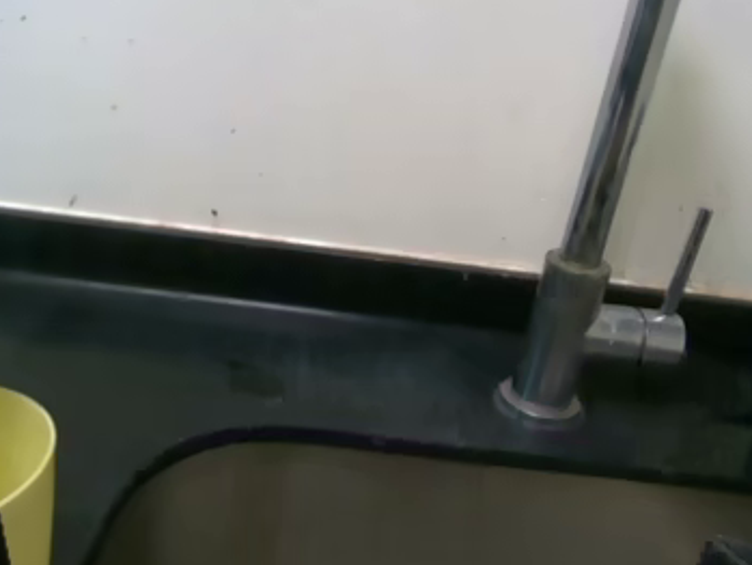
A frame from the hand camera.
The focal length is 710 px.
Along the gripper's axis, how far is the faucet ahead of the jaws?
=> 10.9 inches
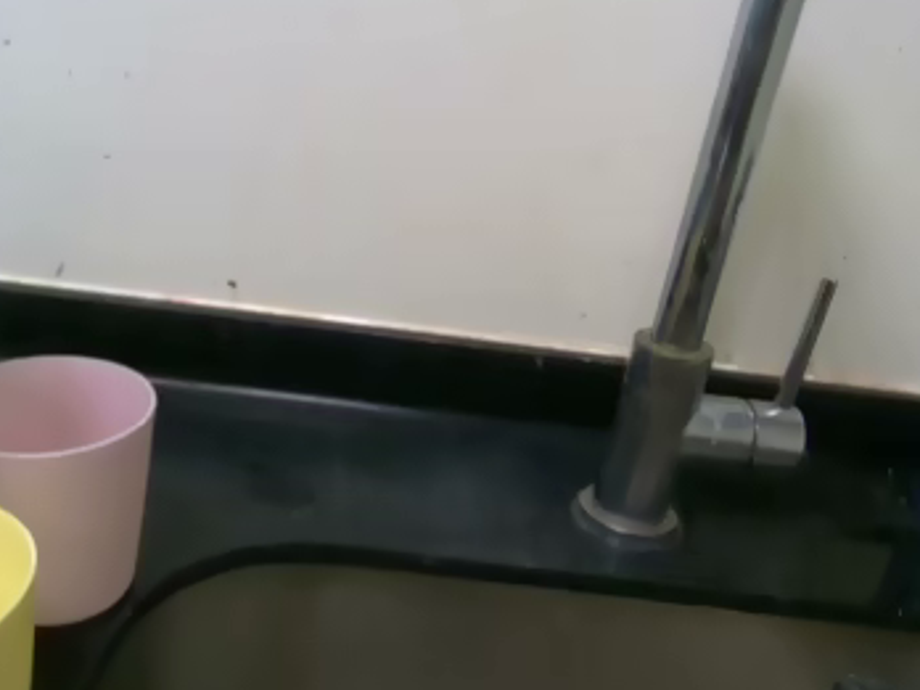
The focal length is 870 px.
Along the gripper's axis, how far is the pink cup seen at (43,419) ahead of the jaws?
=> 8.9 inches
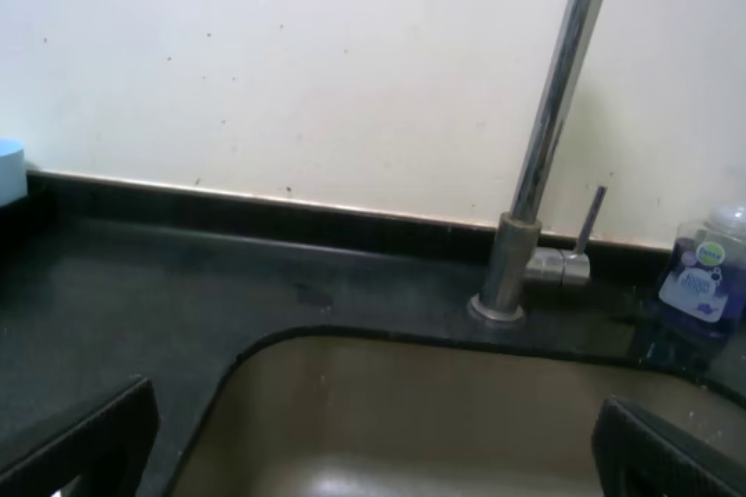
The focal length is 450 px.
Along the gripper's axis, how far is the faucet ahead of the jaws?
=> 10.9 inches
